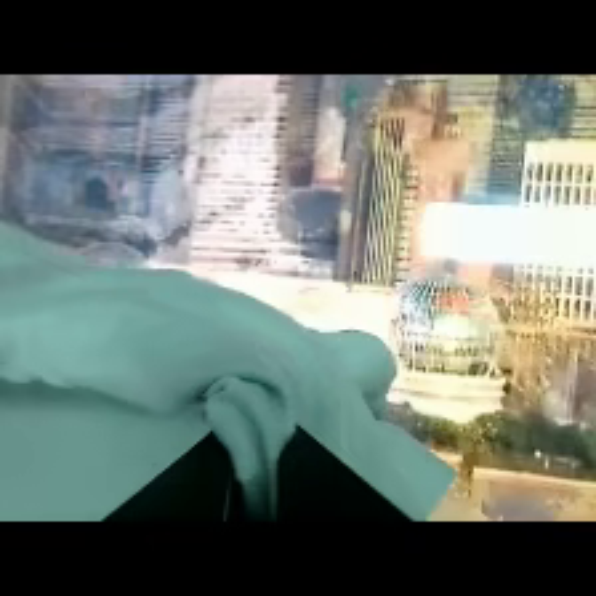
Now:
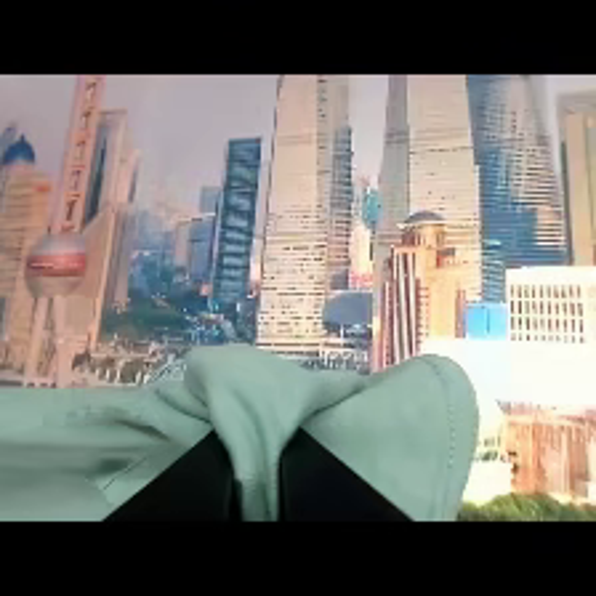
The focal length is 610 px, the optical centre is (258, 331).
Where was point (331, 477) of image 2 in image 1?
on the gripper
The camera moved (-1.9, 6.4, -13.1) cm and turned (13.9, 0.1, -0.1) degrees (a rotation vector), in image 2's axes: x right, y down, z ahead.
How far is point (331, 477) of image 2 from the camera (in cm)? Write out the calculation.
Same point in image 1: it moves with the camera, so can't triangulate
Depth ≈ 14.5 cm
